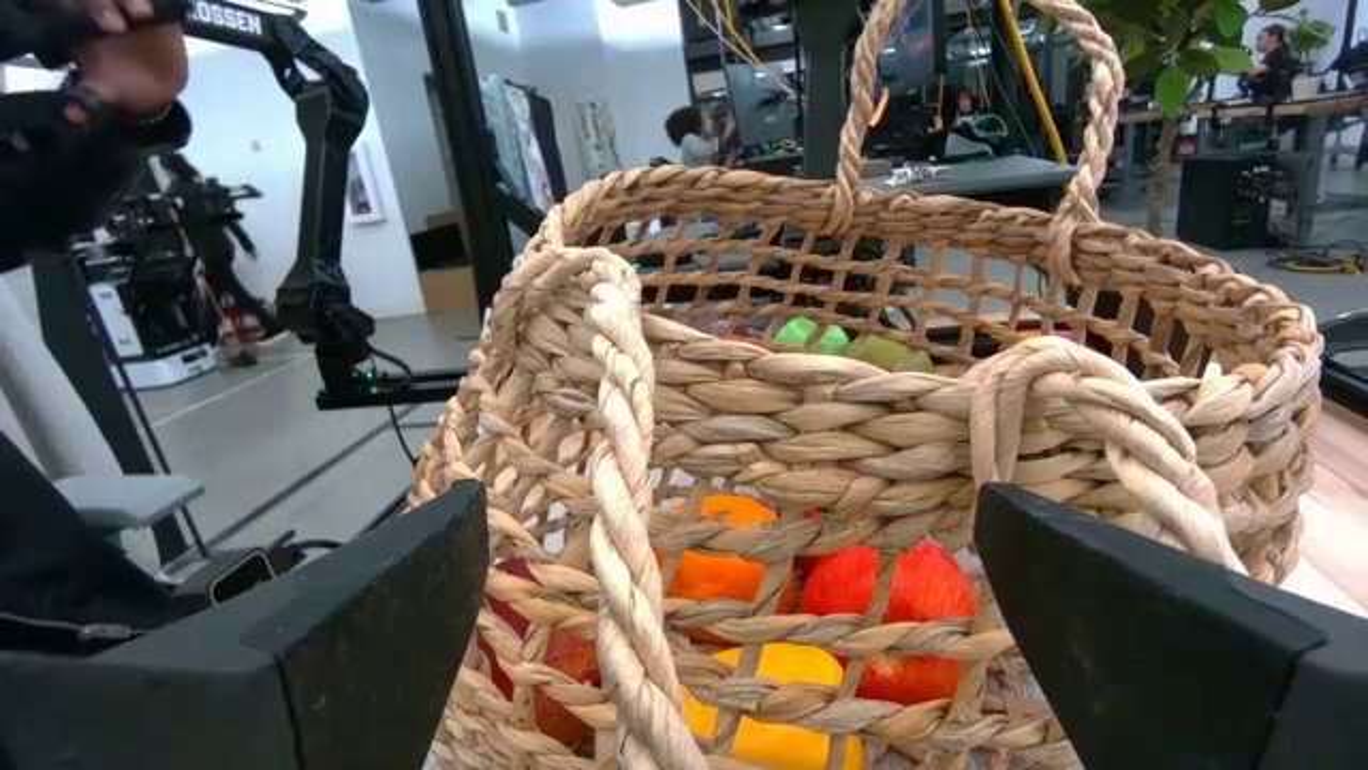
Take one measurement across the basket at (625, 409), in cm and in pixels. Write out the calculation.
Actual size ≈ 20.9 cm
Edge pixels: (462, 383), (1315, 383)
Apparent size = 1315 - 462 = 853 px
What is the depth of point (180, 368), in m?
4.304
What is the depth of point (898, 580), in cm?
14.8
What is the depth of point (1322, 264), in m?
4.111
